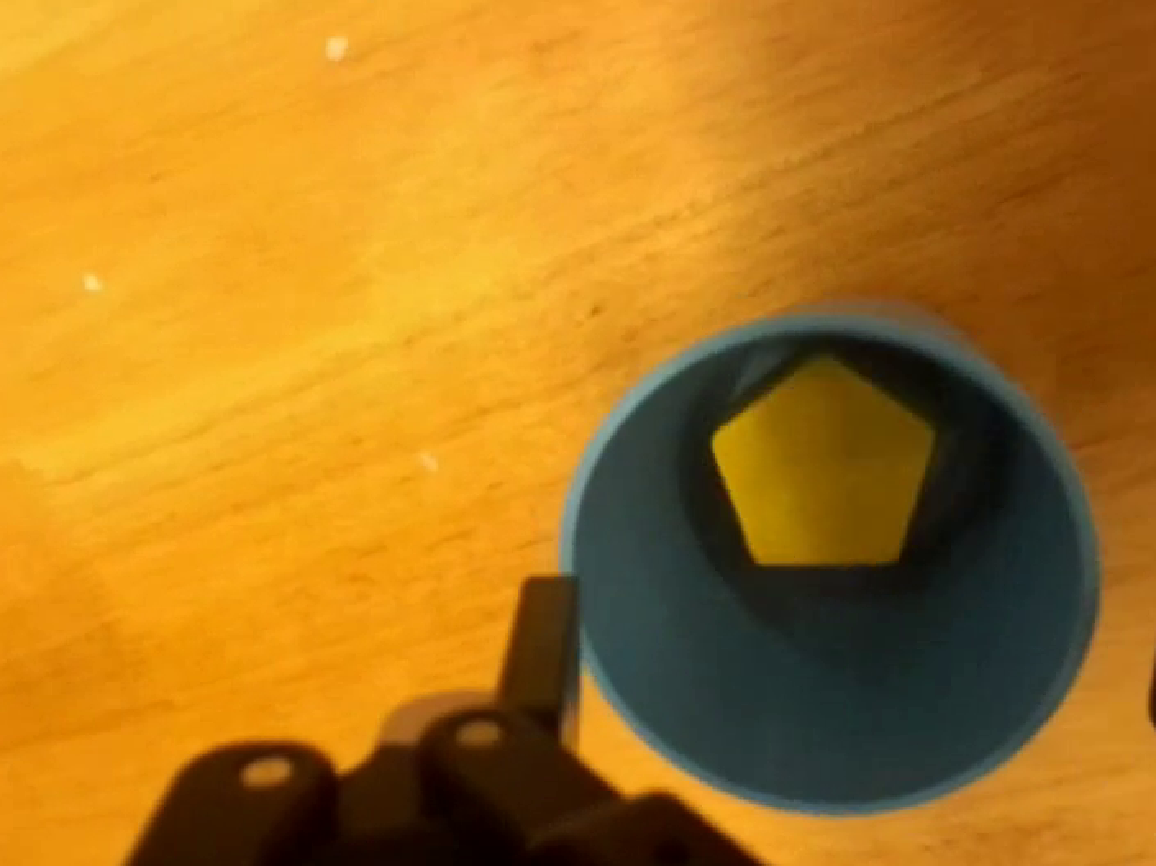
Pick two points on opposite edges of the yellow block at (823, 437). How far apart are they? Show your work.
Actual span ≈ 4.1 cm
Endpoints: (823, 356), (823, 565)
Apparent span = 565 - 356 = 209 px
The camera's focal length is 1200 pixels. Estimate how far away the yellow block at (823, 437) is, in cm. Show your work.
Distance = focal length × actual span / apparent span = 1200 × 4.1 / 209 = 23.5 cm
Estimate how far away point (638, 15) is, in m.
0.23
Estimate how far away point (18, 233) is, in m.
0.28
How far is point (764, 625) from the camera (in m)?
0.23
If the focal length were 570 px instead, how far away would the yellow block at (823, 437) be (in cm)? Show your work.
Distance = focal length × actual span / apparent span = 570 × 4.1 / 209 = 11.2 cm
